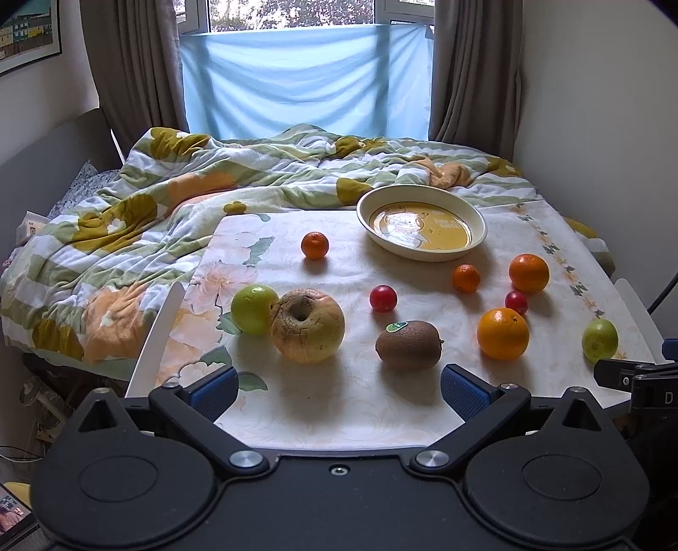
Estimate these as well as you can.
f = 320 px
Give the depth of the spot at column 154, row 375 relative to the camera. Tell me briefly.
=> Roughly 284 mm.
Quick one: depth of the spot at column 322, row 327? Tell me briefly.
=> Maybe 277 mm.
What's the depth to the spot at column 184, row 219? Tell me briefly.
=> Roughly 823 mm from the viewpoint.
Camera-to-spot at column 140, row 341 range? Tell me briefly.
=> 606 mm.
